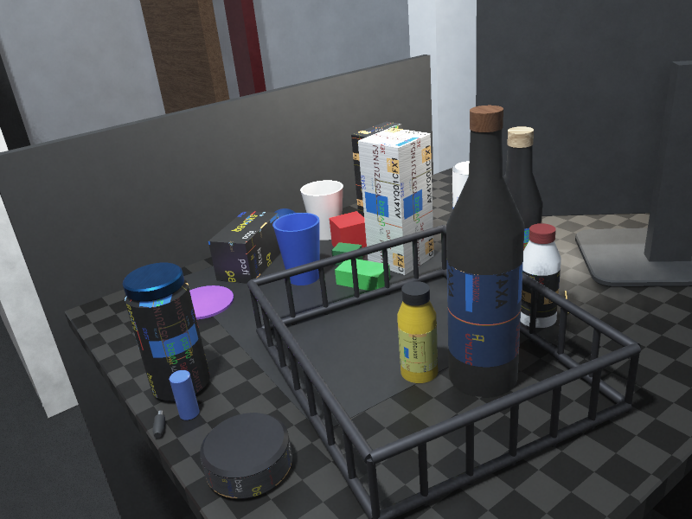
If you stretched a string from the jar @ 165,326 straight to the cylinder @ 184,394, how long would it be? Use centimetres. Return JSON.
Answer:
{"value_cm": 7.6}
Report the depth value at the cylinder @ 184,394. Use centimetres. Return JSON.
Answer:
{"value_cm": 65.0}
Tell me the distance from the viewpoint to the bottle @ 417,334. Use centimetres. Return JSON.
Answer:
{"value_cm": 65.5}
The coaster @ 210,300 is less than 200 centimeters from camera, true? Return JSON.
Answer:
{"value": true}
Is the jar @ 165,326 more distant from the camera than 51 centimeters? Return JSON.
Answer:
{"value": true}
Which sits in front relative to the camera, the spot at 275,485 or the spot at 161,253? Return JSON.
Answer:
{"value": "spot at 275,485"}
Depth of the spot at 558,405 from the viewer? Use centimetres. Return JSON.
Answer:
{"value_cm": 56.0}
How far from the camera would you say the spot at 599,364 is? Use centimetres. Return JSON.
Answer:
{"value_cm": 56.1}
